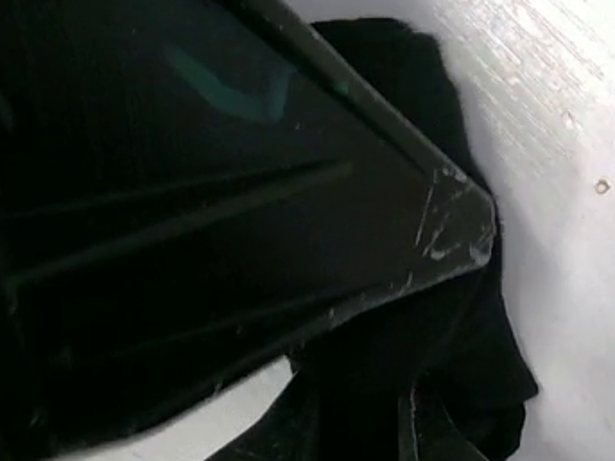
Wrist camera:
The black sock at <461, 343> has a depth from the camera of 15 cm.
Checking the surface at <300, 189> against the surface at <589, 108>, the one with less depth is the surface at <300, 189>.
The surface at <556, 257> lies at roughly 15 cm from the camera.
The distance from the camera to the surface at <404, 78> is 15 cm.
